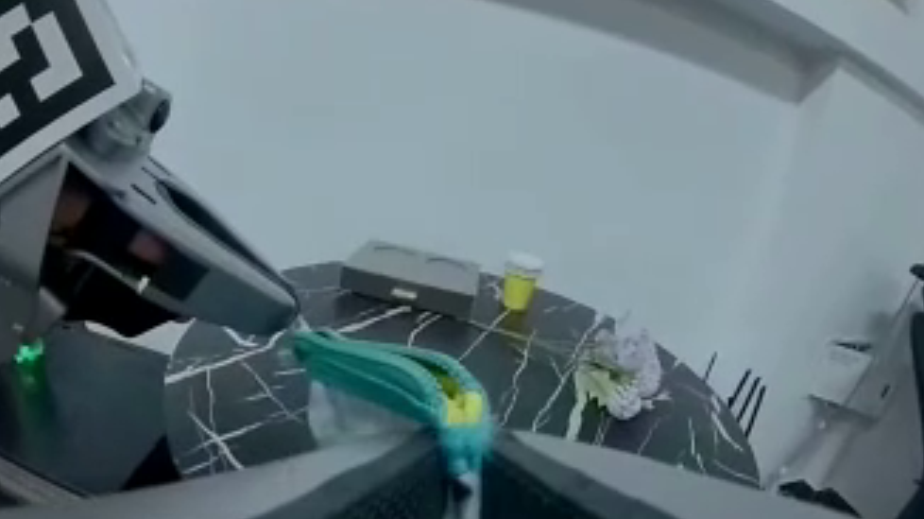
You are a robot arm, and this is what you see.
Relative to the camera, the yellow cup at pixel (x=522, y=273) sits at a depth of 798 millimeters.
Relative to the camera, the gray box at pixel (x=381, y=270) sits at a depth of 725 millimeters.
